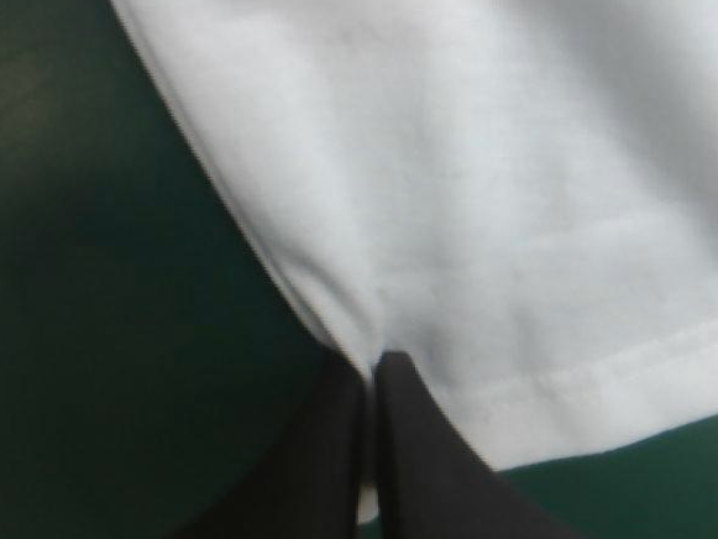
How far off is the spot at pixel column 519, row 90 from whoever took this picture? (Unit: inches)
about 4.2 inches
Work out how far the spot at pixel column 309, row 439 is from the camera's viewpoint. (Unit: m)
about 0.086 metres
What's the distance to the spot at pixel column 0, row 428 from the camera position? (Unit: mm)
about 119 millimetres
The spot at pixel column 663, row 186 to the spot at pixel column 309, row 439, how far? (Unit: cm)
about 8.3 centimetres
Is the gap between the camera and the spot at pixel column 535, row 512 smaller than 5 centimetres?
no
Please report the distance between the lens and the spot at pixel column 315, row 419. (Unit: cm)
about 9.1 centimetres
